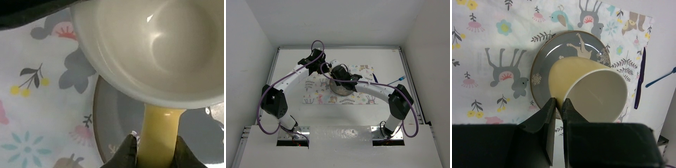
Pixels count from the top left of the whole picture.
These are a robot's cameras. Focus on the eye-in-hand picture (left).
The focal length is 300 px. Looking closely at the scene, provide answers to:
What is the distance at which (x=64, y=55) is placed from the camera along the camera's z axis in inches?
11.24

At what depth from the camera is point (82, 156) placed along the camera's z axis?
0.283 metres

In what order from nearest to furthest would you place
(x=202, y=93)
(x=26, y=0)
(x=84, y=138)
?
(x=26, y=0) < (x=202, y=93) < (x=84, y=138)

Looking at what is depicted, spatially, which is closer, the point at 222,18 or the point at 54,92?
the point at 222,18

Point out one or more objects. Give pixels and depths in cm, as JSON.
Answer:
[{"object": "mug", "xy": [184, 25], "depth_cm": 14.3}]

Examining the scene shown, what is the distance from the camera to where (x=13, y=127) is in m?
0.287

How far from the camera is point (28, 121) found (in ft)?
0.938

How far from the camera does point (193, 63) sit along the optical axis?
13.9 centimetres

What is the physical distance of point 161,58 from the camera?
5.73 inches

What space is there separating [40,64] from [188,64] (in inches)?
6.98

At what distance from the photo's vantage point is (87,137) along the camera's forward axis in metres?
0.283

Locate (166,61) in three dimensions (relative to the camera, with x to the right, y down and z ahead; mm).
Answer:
(26, -11, 144)

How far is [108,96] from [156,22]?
13.2 centimetres

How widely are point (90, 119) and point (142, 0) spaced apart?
161mm

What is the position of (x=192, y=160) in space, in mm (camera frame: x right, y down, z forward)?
(28, 27, 103)

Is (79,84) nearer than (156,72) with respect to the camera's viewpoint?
No

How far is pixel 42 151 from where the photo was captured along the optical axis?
285mm

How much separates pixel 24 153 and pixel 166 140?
201 millimetres
